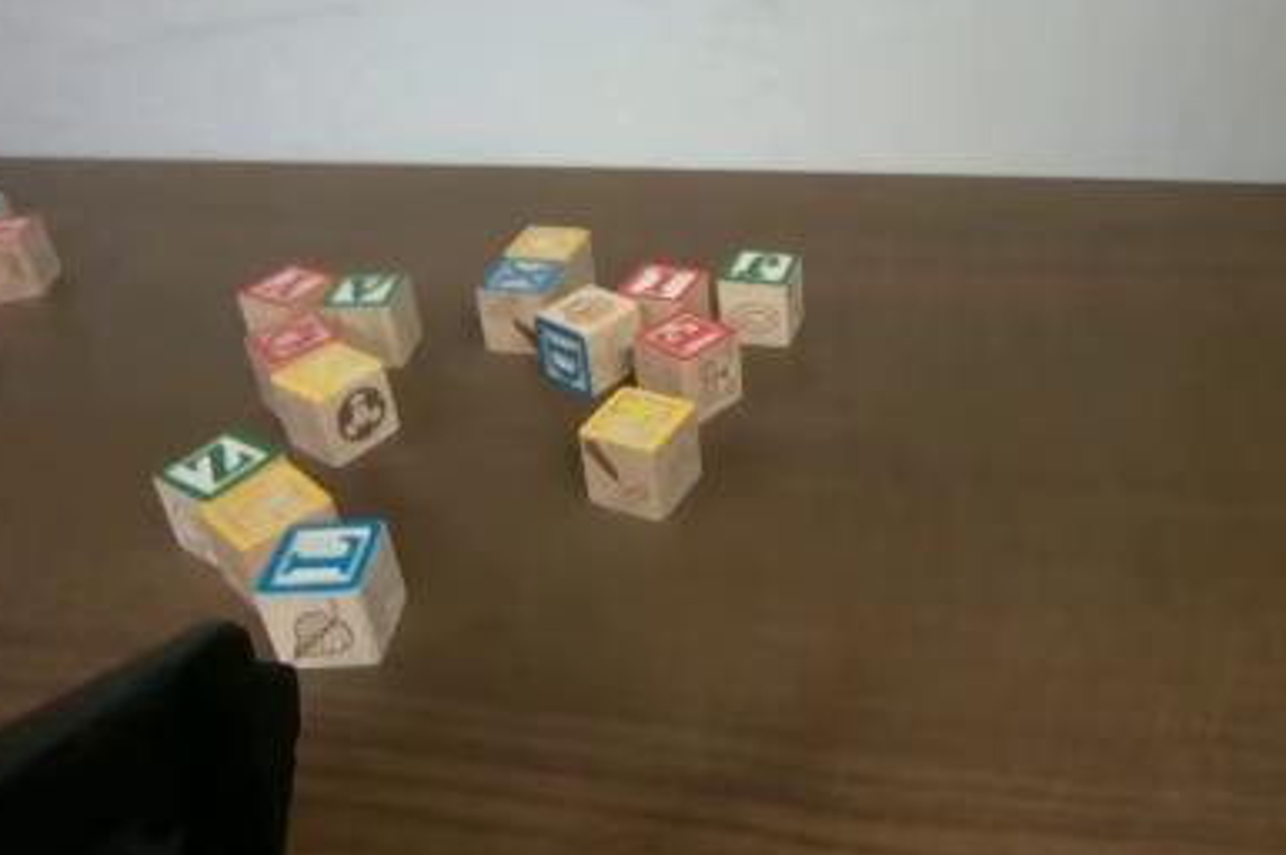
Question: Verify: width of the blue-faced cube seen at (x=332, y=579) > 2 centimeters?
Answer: Yes

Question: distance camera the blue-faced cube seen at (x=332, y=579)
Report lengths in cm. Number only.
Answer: 30.7

